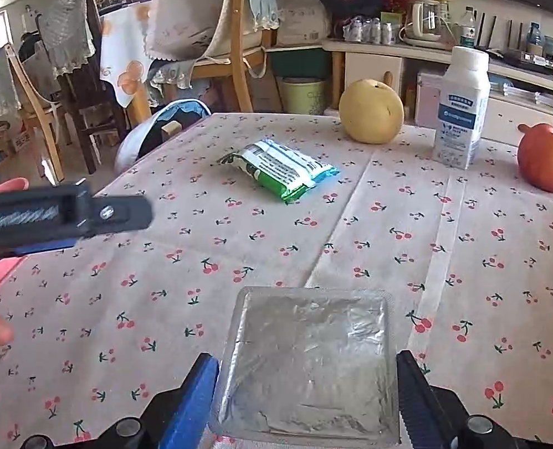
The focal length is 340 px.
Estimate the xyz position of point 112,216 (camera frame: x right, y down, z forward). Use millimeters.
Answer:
(-77, -6, 149)

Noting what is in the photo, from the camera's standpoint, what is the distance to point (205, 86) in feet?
5.962

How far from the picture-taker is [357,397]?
0.096m

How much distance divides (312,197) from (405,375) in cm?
23.2

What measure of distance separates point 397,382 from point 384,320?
0.087 feet

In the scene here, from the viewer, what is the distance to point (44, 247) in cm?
10.4

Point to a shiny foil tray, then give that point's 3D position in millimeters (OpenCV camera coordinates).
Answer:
[307, 366], at (10, 47, 107)

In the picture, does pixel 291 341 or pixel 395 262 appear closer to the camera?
pixel 291 341

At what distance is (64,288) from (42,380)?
93 mm

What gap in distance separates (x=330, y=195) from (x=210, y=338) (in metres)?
0.174

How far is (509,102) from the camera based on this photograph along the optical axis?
41.63 inches

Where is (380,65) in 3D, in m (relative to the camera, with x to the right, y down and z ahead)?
(0.407, -0.671, 1.254)

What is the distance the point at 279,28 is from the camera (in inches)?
58.10

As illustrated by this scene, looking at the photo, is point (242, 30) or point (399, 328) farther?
point (242, 30)

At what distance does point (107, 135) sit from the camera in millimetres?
1900

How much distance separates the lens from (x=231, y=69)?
1351mm

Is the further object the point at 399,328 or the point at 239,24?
the point at 239,24

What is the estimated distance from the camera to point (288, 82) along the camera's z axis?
1.558 m
